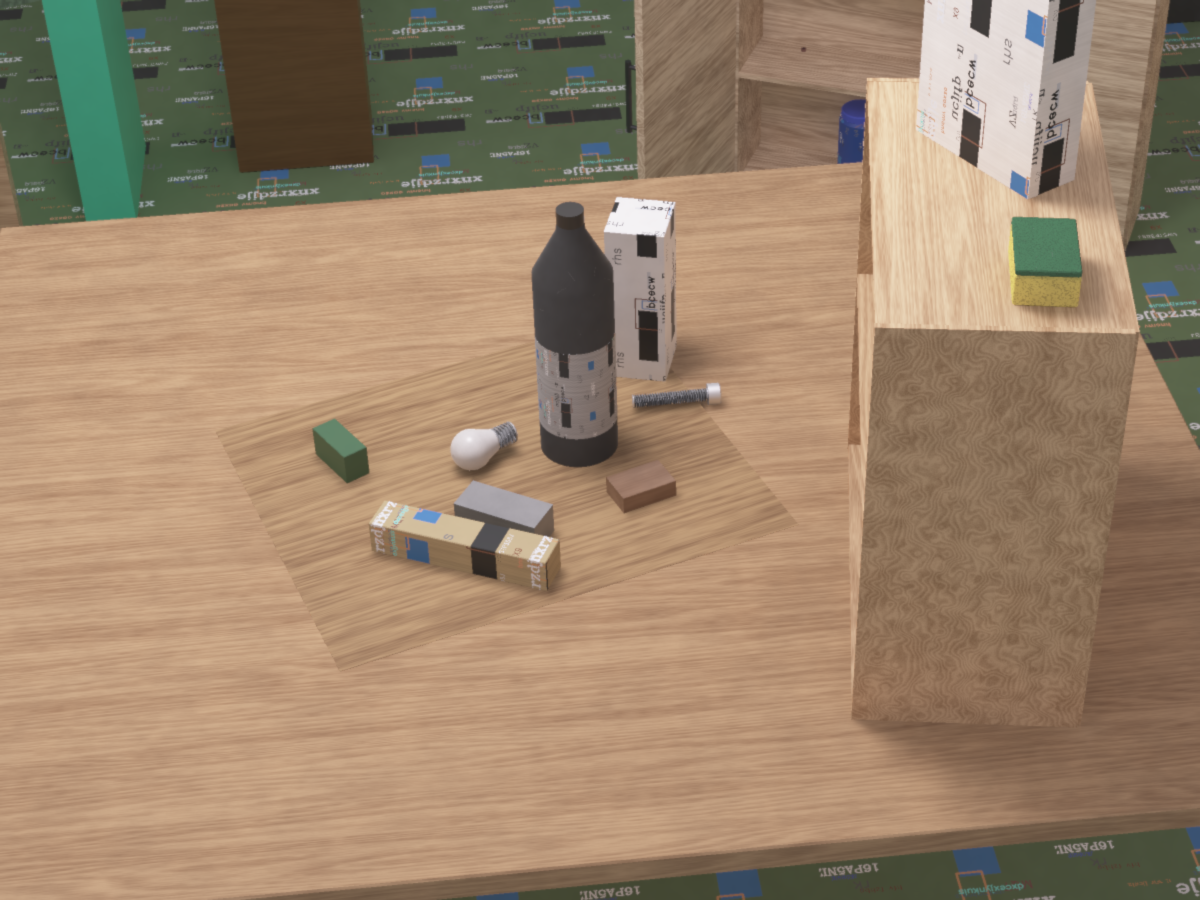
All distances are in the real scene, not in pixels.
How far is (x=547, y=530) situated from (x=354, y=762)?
0.371 m

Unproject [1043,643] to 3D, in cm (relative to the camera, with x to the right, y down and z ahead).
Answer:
(41.6, 18.1, 208.8)

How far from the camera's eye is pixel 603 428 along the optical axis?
8.097ft

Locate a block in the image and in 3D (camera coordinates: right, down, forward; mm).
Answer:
[505, 509], at (-101, 64, 2377)

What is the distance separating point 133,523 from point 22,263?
1.874ft

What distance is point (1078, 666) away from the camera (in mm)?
2103

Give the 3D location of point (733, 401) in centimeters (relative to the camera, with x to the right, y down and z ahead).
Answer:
(15.5, -5.6, 257.8)

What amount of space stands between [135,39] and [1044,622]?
3251mm

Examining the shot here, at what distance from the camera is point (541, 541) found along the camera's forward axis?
2.330 m

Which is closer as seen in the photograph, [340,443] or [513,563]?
[513,563]

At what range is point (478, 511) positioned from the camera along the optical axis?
237.6 centimetres

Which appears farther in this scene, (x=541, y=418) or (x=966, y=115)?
(x=541, y=418)

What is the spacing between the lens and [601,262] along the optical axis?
2.358 meters

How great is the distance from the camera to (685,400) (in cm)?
256.4

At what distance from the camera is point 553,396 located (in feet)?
7.996

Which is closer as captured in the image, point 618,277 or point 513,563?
point 513,563

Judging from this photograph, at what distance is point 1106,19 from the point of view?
3.782 metres

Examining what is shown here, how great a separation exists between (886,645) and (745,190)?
99.0cm

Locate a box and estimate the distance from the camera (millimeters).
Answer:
(643, 286), 2533 millimeters
